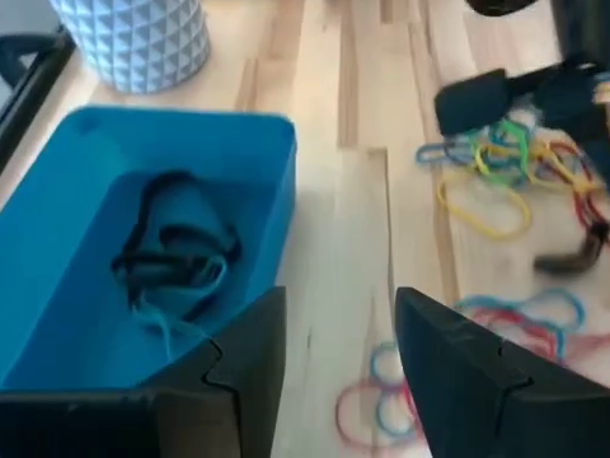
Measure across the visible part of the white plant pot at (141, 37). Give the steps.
Real span ~ 12.5 cm
Edges: (78, 47), (209, 47)
Span in pixels = 209 - 78 = 131 px
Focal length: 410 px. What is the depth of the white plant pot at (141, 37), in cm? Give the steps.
Depth = focal length * real span / span in pixels = 410 * 12.5 / 131 = 39.1 cm
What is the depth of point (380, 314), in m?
0.276
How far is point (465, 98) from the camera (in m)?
0.221
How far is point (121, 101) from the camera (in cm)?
42.4
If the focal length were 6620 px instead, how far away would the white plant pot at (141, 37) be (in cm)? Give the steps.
Depth = focal length * real span / span in pixels = 6620 * 12.5 / 131 = 631.7 cm
